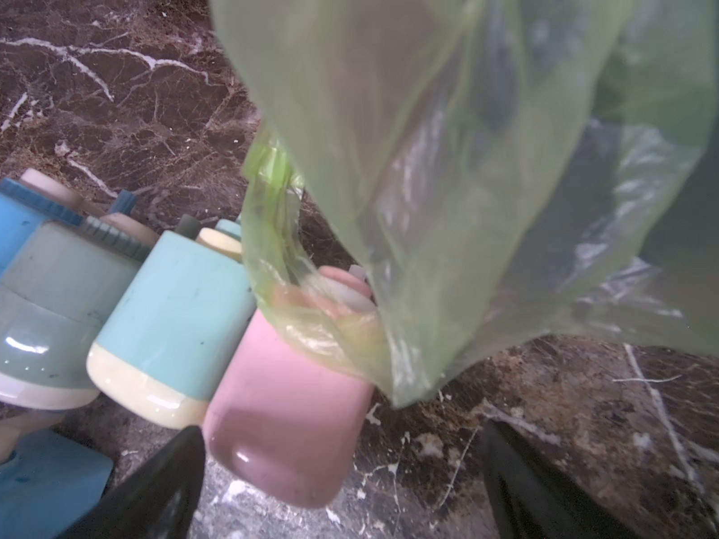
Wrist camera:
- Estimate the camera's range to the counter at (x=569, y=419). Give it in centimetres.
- 16.9 centimetres
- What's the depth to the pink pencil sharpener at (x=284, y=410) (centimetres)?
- 10.1 centimetres
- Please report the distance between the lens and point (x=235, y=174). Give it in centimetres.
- 22.3 centimetres
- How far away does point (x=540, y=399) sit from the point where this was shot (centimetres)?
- 17.3 centimetres
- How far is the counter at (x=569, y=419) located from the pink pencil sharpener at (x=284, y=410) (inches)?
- 6.2 inches
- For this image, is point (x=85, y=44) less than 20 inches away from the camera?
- Yes
